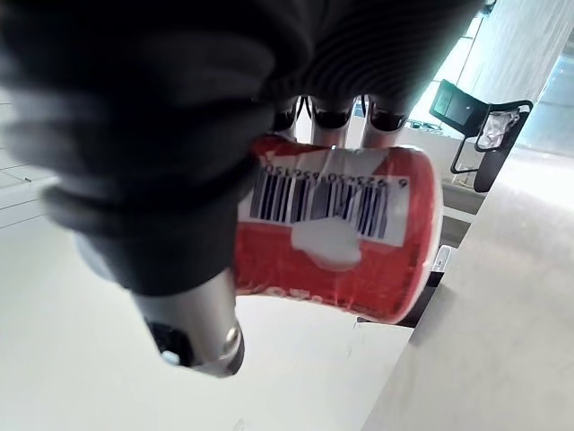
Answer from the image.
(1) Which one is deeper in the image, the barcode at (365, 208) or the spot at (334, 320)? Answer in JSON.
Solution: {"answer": "spot at (334, 320)"}
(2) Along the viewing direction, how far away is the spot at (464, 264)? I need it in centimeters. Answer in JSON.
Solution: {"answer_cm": 52.2}
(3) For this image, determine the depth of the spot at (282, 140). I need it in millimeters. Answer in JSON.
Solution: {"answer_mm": 102}
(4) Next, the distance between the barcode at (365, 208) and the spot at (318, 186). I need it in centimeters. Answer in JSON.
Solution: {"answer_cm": 1.7}
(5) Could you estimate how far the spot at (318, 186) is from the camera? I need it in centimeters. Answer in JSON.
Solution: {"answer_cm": 9.0}
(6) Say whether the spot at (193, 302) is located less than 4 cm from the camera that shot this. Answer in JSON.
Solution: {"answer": false}
